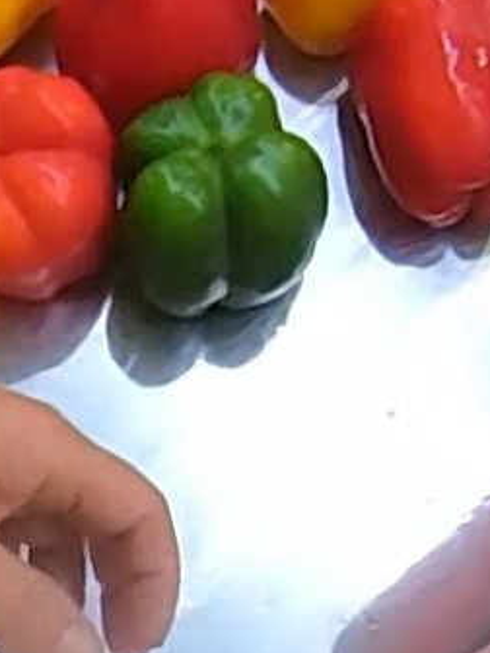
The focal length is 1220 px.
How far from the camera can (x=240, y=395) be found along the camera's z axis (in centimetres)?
66.9

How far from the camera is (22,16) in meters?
0.532

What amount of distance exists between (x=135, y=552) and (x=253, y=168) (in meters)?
0.161

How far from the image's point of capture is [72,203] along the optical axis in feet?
1.524

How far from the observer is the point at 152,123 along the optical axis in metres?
0.469

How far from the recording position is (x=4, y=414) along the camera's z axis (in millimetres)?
337

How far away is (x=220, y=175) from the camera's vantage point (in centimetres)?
46.4

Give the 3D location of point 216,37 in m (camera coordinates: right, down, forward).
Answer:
(-0.012, -0.114, 0.499)

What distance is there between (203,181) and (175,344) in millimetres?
92

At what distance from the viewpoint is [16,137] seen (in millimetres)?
470

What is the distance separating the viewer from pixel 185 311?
0.508 m

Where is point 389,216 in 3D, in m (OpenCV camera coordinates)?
(0.063, -0.048, 0.554)

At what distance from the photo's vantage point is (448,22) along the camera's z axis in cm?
49.9

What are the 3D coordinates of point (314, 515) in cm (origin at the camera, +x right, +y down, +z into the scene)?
(3.9, 10.7, 68.7)
